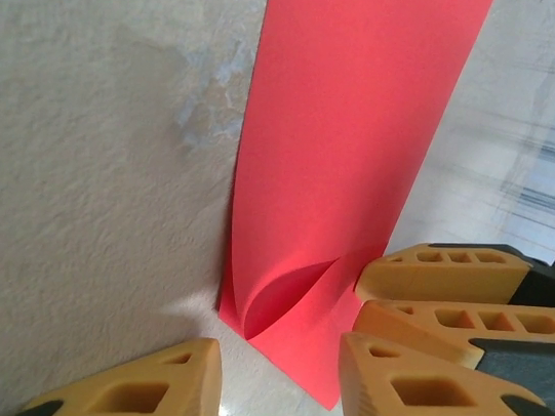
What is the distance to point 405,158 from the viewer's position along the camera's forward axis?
14.6 cm

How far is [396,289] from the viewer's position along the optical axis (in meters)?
0.16

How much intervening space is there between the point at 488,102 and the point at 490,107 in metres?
0.01

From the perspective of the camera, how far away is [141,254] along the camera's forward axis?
7.0 cm

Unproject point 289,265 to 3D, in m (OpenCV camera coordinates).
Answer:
(0.003, 0.016, 0.110)

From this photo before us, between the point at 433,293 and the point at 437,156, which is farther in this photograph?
the point at 437,156

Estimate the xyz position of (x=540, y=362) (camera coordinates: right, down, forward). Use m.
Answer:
(0.069, 0.041, 0.106)

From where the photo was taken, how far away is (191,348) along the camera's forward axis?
8.4 centimetres

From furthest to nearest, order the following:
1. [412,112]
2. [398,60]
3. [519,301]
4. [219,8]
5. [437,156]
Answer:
[437,156] > [519,301] > [412,112] > [398,60] > [219,8]

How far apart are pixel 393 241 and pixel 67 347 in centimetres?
14.6

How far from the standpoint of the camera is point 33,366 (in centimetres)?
6.2

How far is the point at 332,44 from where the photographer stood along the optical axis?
0.09 metres

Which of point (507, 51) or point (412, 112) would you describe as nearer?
point (412, 112)

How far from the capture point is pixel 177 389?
0.07 meters

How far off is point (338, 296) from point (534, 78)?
0.27 metres

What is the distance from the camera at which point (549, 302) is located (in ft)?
0.51

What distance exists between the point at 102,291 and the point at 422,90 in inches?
4.58

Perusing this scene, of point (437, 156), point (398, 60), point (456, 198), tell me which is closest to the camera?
point (398, 60)

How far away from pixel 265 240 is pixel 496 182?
32.2 cm

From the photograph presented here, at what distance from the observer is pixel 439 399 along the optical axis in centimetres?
7.3

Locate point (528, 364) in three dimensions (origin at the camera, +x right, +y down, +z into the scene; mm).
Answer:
(67, 42, 106)

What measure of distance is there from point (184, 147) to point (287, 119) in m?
0.03

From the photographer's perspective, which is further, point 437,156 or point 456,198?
point 456,198
